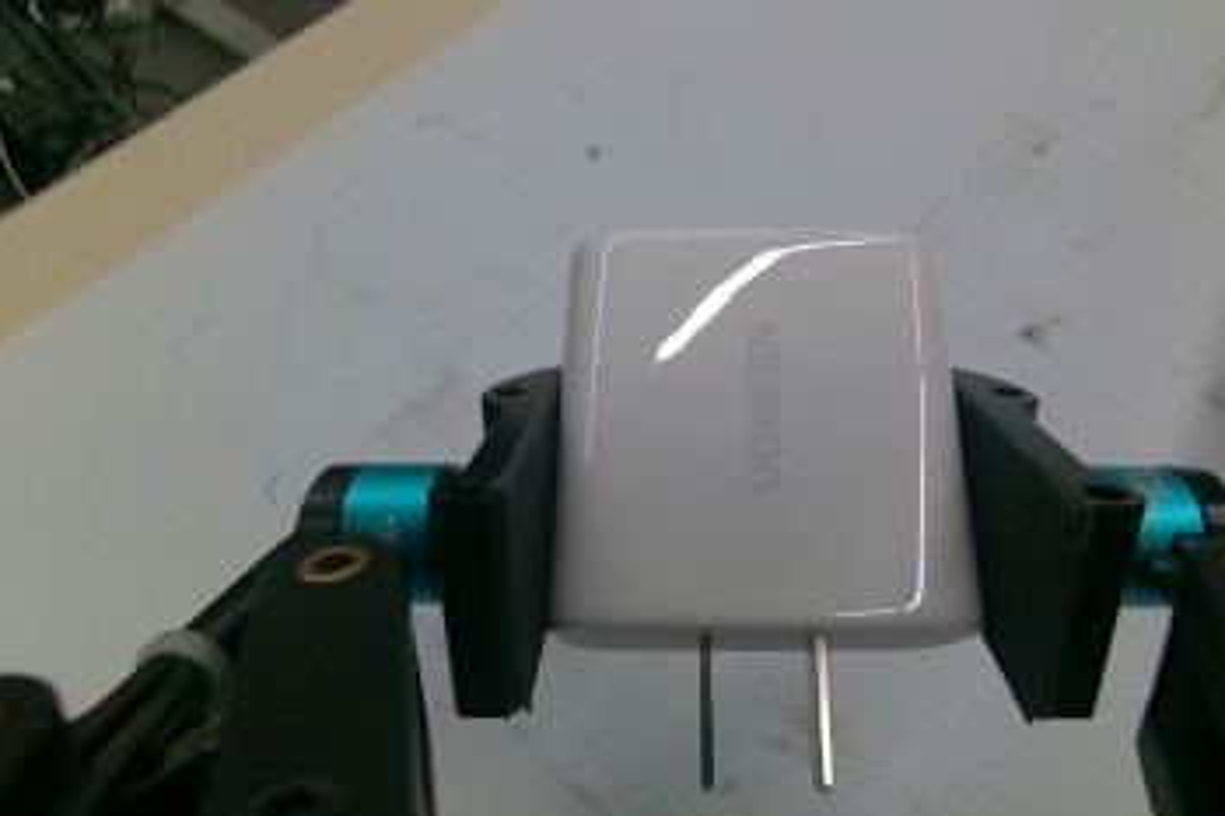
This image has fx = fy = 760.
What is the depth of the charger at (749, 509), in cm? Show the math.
True size: about 4.9 cm
Endpoints: (558, 509), (964, 509)
Size in the image = 964 - 558 = 406 px
Distance = focal length * true size / size in the image = 760 * 4.9 / 406 = 9.2 cm
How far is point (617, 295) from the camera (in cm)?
10.3
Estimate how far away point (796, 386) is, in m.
0.095
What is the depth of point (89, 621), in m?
0.195
